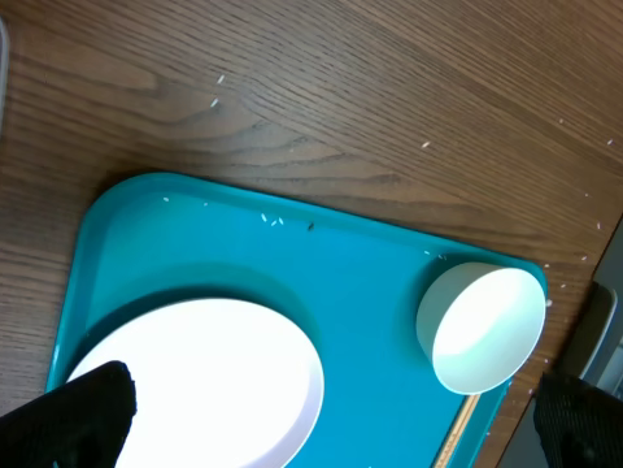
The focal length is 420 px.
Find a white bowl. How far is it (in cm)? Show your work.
Pixel: (480, 319)
Edges: (416, 320), (538, 338)
Span in pixels = sqrt((538 - 416)**2 + (338 - 320)**2) = 123 px
Real span ~ 11.4 cm
Distance = focal length * real span / span in pixels = 420 * 11.4 / 123 = 38.9 cm
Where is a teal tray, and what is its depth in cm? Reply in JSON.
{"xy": [181, 242], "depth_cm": 27.8}
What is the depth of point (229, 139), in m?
0.27
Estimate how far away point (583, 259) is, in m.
0.45
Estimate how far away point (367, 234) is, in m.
0.33
